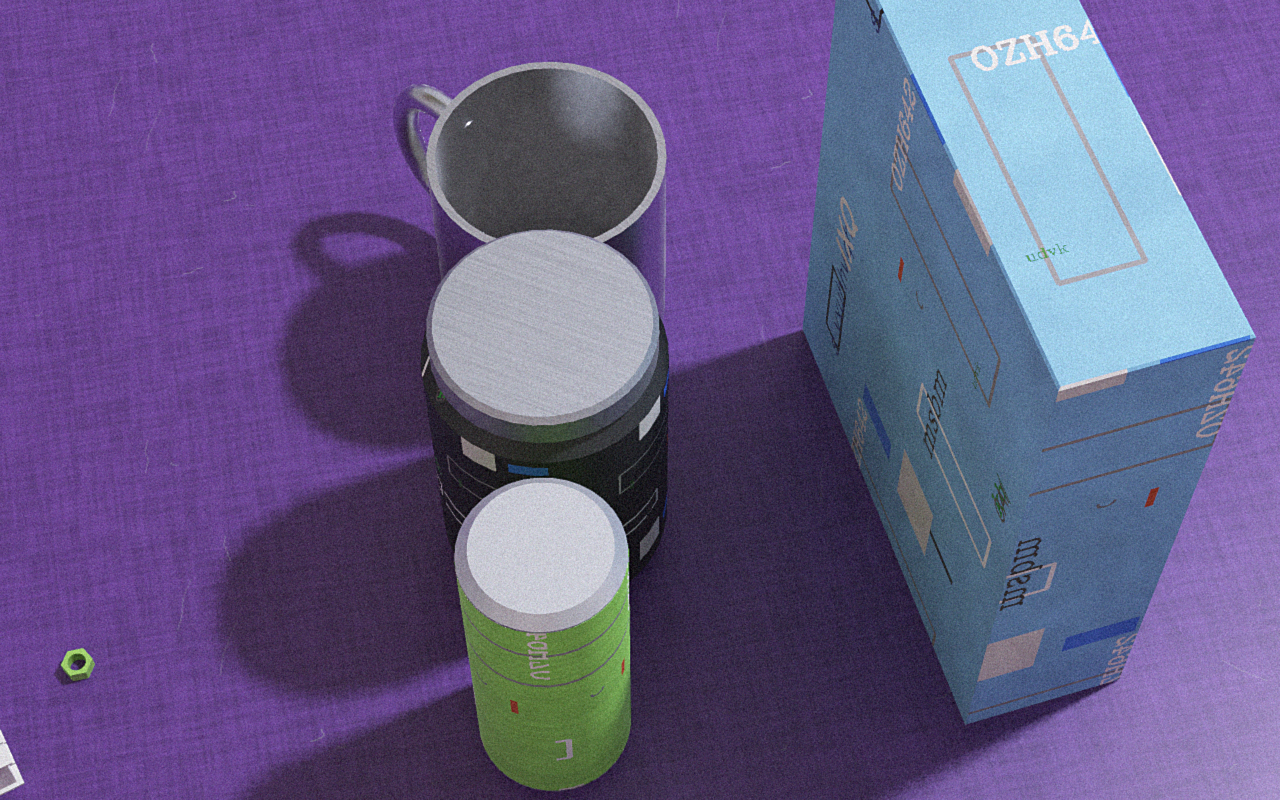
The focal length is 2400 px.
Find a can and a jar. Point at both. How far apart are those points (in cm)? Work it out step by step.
Can: at (547, 630), depth ≈ 71.9 cm
Jar: at (549, 379), depth ≈ 76.3 cm
Offset in the image plane ≈ 7.5 cm
Depth offset = 76.3 - 71.9 = 4.4 cm
Straight-line distance = √(offset in the image plane² + depth offset²) = √(7.5² + 4.4²) = 8.7 cm
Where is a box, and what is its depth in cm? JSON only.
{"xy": [1013, 333], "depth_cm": 67.5}
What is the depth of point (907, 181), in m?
0.738
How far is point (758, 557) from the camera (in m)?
0.878
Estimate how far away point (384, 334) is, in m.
0.928
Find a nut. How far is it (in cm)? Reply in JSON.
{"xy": [74, 657], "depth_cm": 85.5}
